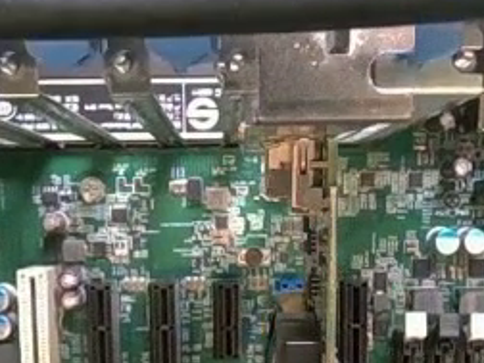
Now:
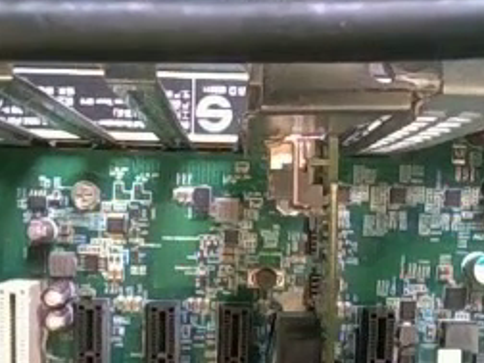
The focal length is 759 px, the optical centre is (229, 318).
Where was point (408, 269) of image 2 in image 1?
[378, 244]
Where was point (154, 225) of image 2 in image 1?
[153, 214]
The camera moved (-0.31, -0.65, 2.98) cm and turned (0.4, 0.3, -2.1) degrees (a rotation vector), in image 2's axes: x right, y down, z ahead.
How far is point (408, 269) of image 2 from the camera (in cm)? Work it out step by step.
In image 1: (378, 244)
Lens distortion: small
Without the rotation = (378, 244) rotated by (-0.4, -0.3, 2.1) degrees = (376, 255)
Disparity in x = 376 - 408 = -32 px
Pixels from centre = 376 - 229 = 147 px
Depth = (focal length * move right - pixels from centre * move ahead) / disparity = (759 * (-0.31) - 147 * 2.98) / (-32) = (-235.29 - 438.06) / (-32) = -673.35 / (-32) = 21.0 cm
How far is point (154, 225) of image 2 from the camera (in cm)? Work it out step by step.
In image 1: (153, 214)
Lens distortion: small
Without the rotation = (153, 214) rotated by (-0.4, -0.3, 2.1) degrees = (153, 217)
Disparity in y = 217 - 225 = -8 px, too small to triangulate
Depth ~ 21.8 cm
